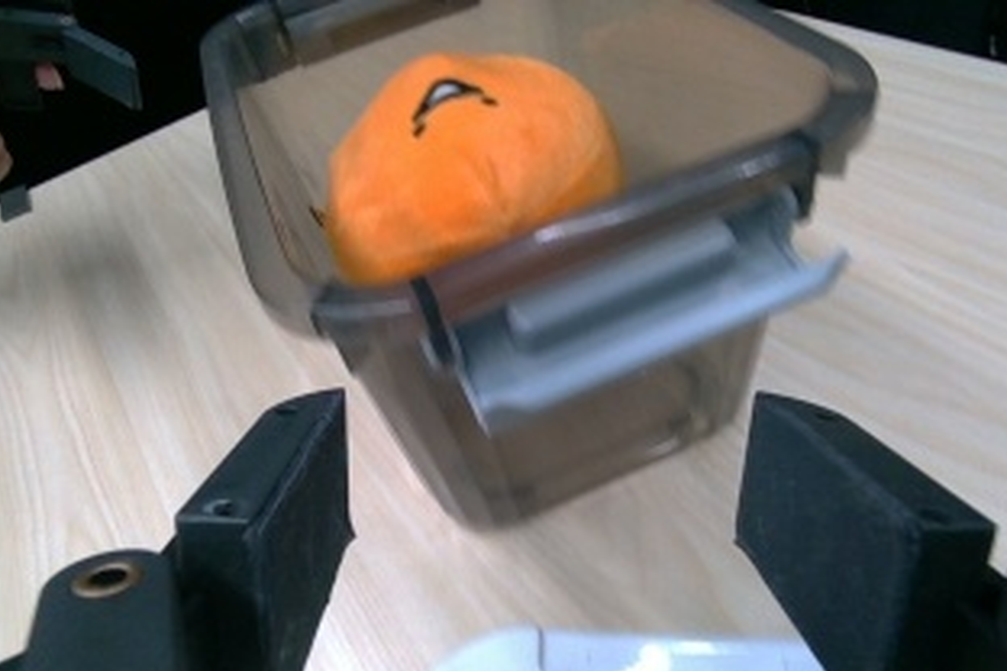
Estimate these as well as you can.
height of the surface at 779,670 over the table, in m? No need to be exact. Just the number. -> 0.02
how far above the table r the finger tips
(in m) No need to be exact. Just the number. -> 0.13
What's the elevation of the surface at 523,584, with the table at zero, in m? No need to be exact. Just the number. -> 0.00
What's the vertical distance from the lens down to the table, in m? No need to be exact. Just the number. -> 0.22
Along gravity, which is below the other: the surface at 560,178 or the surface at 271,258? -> surface at 560,178
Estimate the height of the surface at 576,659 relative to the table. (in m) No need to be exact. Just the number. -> 0.03
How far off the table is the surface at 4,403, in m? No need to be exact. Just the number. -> 0.00
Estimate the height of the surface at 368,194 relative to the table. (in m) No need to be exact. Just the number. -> 0.09
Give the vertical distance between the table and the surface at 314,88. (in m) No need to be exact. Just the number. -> 0.09
